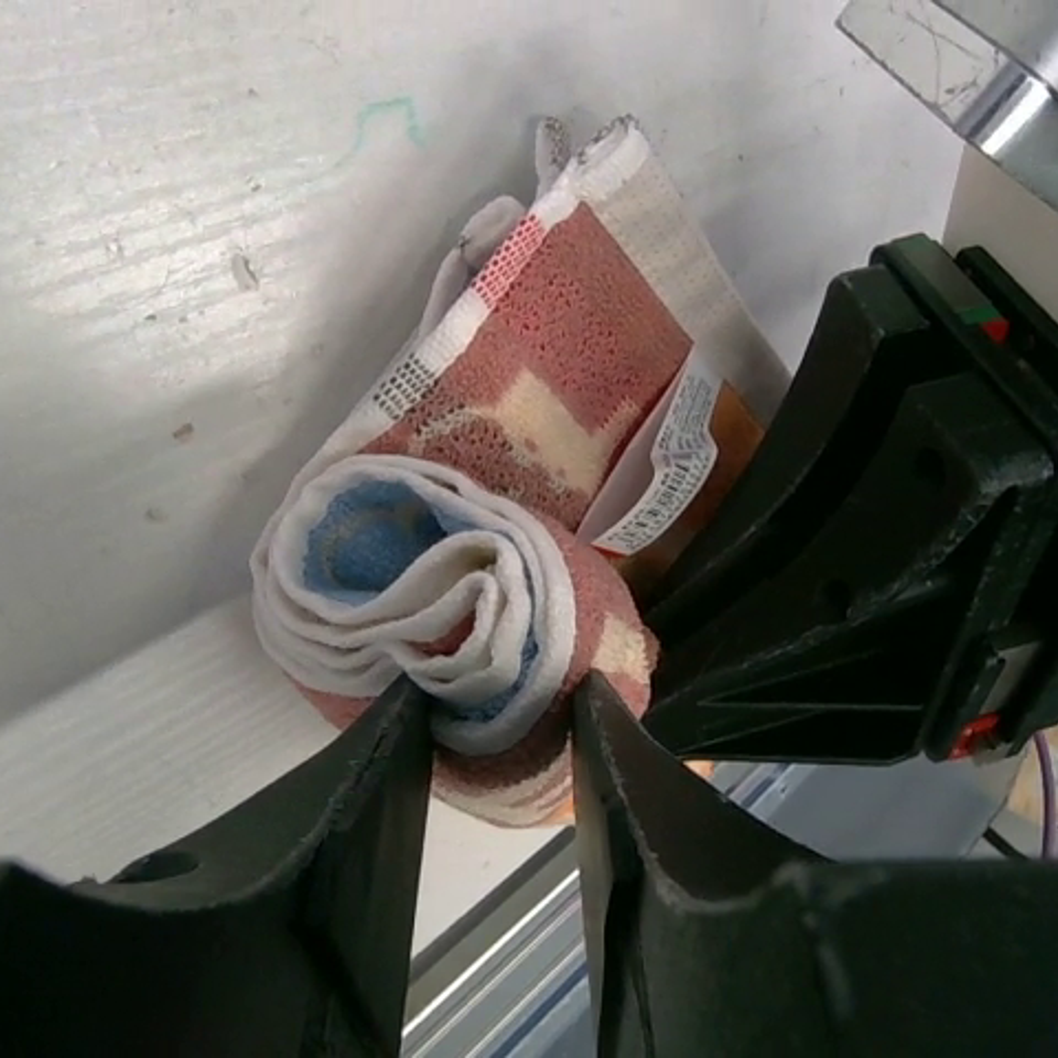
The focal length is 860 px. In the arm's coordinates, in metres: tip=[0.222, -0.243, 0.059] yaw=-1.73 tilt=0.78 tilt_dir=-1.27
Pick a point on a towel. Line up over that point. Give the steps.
Towel: at (585, 265)
Where the gripper would land: (348, 559)
Gap right in the picture ≈ 0.043 m
Gap up in the picture ≈ 0.059 m
Picture right, in the arm's axes = (cos(yaw), sin(yaw)) = (cos(-1.73), sin(-1.73)) = (-0.159, -0.987)
Picture up, in the arm's axes = (-sin(yaw), cos(yaw)) = (0.987, -0.159)
Move = gap right × picture right + gap up × picture up = 0.043 × (-0.159, -0.987) + 0.059 × (0.987, -0.159) = (0.051, -0.052) m
New position = tip + move = (0.222, -0.243) + (0.051, -0.052) = (0.273, -0.295) m
Distance to move = √(0.051² + (-0.052)²) = 0.073 m
Lined up before the move (within 0.02 m)? 0.073 ≥ 0.02, so no
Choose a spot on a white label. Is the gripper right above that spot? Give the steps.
White label: at (682, 450)
Where the gripper would land: (348, 559)
Gap right in the picture ≈ 0.063 m
Gap up in the picture ≈ 0.018 m
Picture right, in the arm's axes = (cos(yaw), sin(yaw)) = (cos(-1.73), sin(-1.73)) = (-0.159, -0.987)
Picture up, in the arm's axes = (-sin(yaw), cos(yaw)) = (0.987, -0.159)
Move = gap right × picture right + gap up × picture up = 0.063 × (-0.159, -0.987) + 0.018 × (0.987, -0.159) = (0.008, -0.065) m
New position = tip + move = (0.222, -0.243) + (0.008, -0.065) = (0.230, -0.308) m
Distance to move = √(0.008² + (-0.065)²) = 0.065 m
Lined up (within 0.02 m)? 0.065 ≥ 0.02, so no
